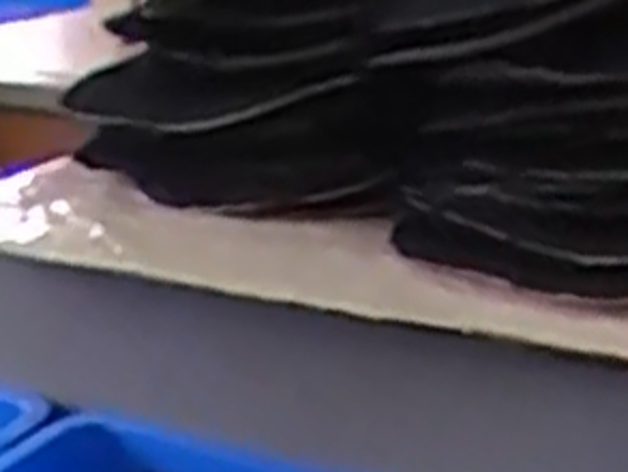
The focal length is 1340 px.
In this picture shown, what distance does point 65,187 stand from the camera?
3.417 ft

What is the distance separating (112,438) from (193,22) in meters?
0.322

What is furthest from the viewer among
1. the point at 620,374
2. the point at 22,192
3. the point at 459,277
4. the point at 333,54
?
the point at 22,192

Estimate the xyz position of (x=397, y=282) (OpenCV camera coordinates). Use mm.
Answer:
(53, 29, 849)

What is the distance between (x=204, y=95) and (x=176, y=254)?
110 millimetres

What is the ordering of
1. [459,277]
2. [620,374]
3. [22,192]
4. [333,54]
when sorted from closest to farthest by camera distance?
[620,374], [459,277], [333,54], [22,192]

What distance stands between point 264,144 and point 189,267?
177 mm

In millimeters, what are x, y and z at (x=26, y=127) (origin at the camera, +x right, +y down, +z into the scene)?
(-289, -110, 1387)

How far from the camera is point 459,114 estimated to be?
2.922ft

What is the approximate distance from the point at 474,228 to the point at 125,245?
0.246 m

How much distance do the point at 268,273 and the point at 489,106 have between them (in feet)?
0.595

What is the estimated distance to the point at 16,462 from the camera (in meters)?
1.032

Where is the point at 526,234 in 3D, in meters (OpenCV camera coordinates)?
(0.137, -0.001, 0.860)

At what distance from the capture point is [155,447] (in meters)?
1.001

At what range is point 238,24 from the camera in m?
1.016

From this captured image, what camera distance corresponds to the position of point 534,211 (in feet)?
2.810

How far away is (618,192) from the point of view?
0.828 metres

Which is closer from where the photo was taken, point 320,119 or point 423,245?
point 423,245

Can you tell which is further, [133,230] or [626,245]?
[133,230]

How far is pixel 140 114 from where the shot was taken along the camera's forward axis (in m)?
0.952

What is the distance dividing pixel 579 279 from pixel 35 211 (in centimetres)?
42.9

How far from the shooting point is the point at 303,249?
90.0 cm

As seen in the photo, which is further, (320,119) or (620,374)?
(320,119)
